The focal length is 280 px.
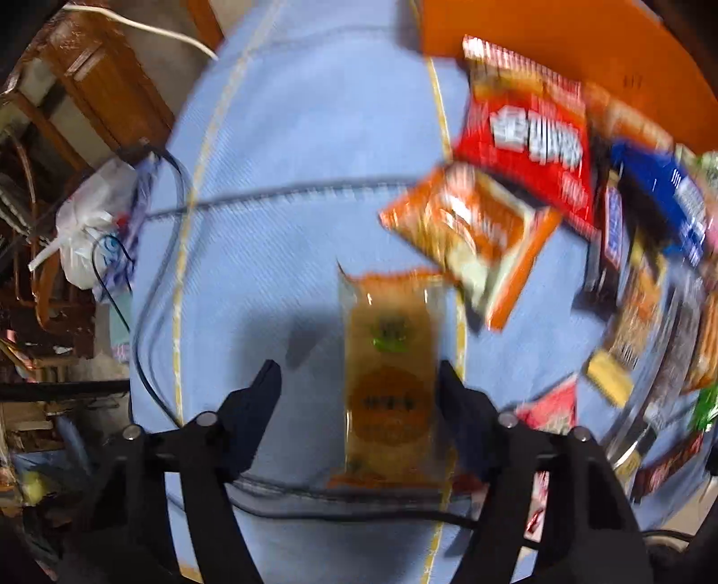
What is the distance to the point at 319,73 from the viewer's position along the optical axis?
15.1cm

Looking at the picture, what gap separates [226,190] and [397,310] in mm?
126

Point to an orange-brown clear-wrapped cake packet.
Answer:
[390,378]

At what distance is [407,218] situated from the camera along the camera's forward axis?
12.5 cm

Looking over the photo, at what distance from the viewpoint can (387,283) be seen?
0.359ft

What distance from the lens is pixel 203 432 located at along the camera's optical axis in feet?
0.22

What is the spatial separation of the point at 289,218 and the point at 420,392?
4.18 inches

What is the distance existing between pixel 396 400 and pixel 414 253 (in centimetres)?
6.8

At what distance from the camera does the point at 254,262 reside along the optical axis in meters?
0.14

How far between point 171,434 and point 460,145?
0.17 meters

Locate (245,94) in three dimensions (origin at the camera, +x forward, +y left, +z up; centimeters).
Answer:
(15.8, 8.5, 15.5)

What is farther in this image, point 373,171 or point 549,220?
point 373,171

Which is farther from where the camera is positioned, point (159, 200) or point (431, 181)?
point (159, 200)

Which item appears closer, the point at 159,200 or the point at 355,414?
the point at 355,414

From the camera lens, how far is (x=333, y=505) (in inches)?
4.61

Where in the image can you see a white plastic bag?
(89, 224)

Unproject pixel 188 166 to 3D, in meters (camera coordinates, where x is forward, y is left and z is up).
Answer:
(0.155, 0.121, 0.093)

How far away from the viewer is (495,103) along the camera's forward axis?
0.11 meters

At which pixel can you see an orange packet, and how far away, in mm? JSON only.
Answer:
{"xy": [471, 224], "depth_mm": 112}

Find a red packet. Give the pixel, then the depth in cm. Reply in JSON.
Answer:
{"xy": [530, 134], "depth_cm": 9.9}

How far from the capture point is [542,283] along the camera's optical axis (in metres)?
0.12
